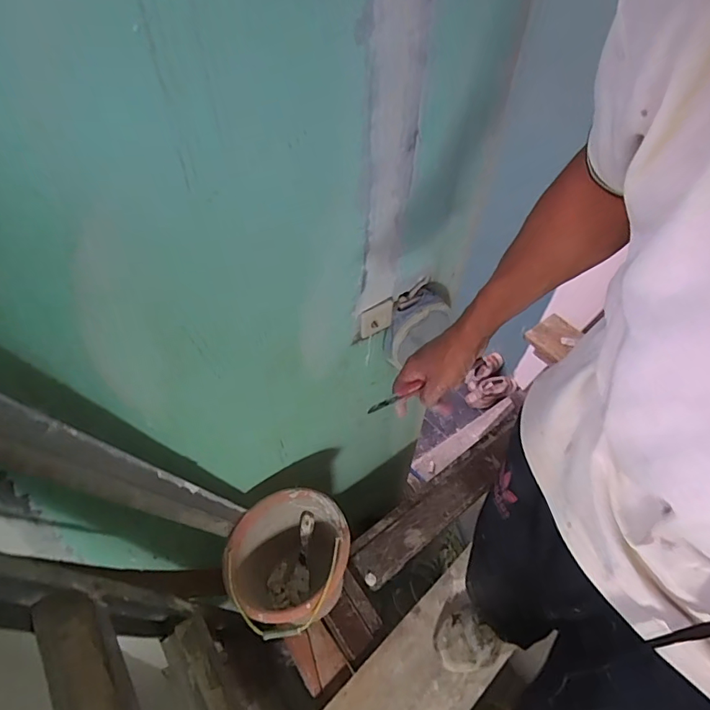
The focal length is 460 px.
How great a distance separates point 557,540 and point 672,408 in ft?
1.050

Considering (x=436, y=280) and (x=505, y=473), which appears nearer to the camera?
(x=505, y=473)

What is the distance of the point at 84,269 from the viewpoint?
61.3cm

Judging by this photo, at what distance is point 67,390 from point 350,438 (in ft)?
2.737

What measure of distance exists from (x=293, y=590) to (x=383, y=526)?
31.2 centimetres

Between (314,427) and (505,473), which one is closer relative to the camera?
(505,473)

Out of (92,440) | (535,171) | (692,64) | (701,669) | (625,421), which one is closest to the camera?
(692,64)

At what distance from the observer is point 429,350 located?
620mm

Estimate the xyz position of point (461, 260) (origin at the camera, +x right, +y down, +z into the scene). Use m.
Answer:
(0.253, -0.225, 1.104)

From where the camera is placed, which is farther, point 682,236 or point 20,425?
point 20,425

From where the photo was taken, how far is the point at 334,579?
966 millimetres

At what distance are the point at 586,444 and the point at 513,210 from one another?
745mm

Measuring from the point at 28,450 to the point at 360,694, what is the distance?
0.864 meters

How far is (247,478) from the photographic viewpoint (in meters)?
1.169

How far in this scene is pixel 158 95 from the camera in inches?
20.26

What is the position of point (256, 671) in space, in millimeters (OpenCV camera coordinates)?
(-238, 762, 1118)

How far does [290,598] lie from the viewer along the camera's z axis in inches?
44.99

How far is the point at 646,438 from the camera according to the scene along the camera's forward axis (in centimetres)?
26.7

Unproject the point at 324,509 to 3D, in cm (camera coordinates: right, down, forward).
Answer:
(-7.4, 37.5, 112.5)

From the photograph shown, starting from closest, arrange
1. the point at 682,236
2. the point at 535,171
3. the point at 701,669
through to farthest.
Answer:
the point at 682,236, the point at 701,669, the point at 535,171

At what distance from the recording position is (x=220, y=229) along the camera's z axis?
2.380 feet

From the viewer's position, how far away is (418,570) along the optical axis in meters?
1.854

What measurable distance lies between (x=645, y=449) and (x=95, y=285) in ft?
2.155
